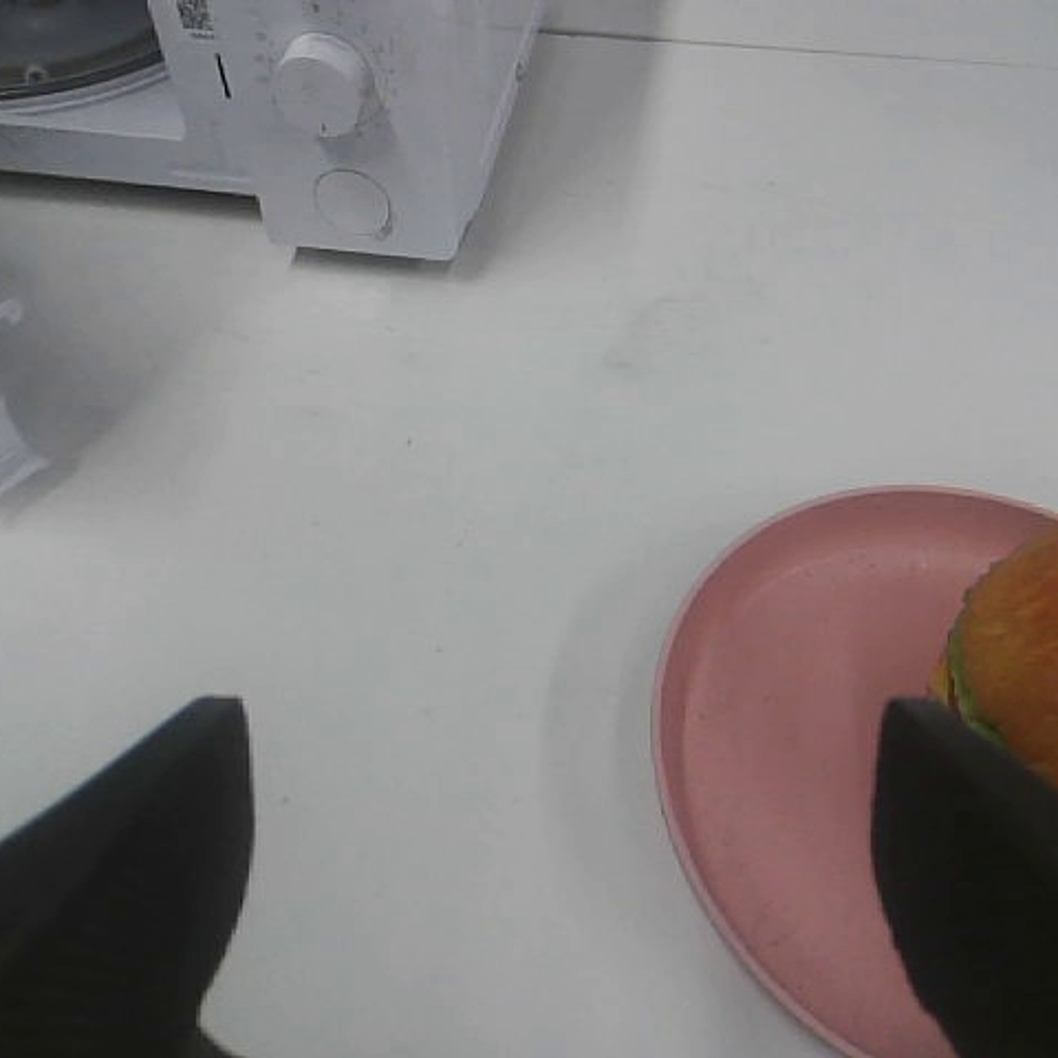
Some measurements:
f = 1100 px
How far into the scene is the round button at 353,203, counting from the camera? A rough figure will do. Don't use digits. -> fifty centimetres
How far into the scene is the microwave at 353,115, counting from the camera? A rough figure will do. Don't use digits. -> forty-five centimetres
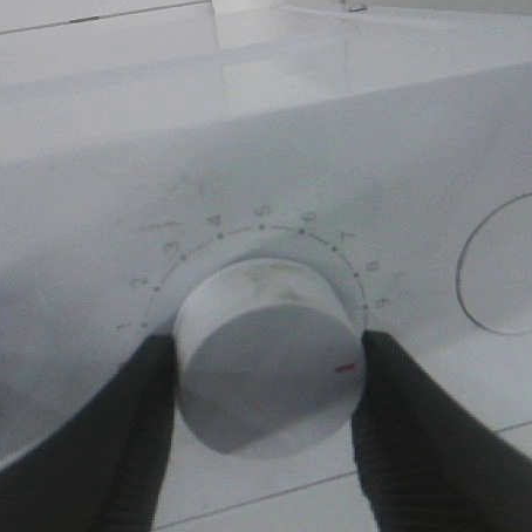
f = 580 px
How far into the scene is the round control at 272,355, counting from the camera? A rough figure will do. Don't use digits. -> eleven centimetres
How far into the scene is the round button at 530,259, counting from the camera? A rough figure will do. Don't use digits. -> thirteen centimetres
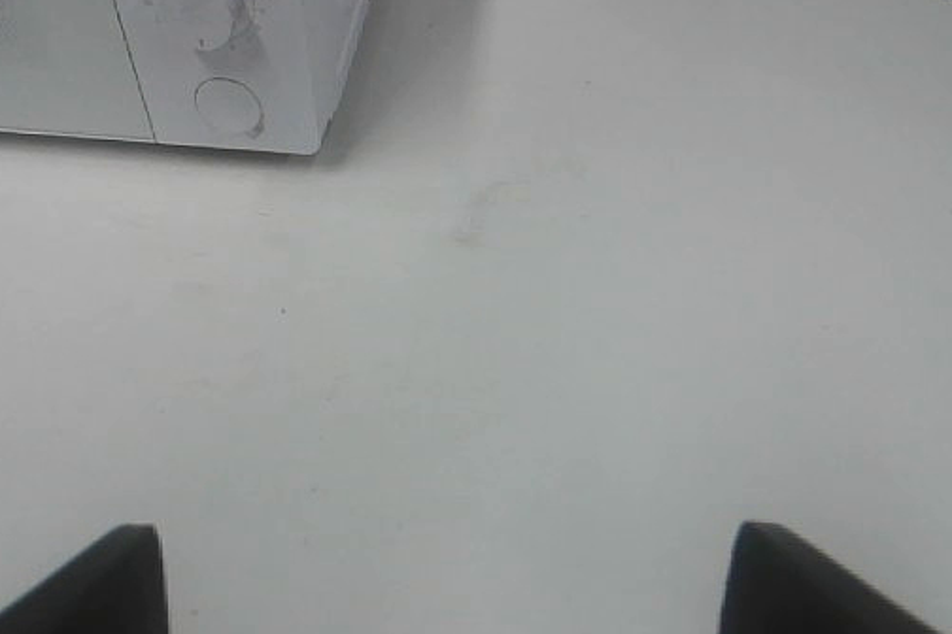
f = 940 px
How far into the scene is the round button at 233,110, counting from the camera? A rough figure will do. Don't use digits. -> fifty centimetres
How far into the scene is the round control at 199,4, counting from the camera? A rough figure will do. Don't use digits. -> forty-four centimetres
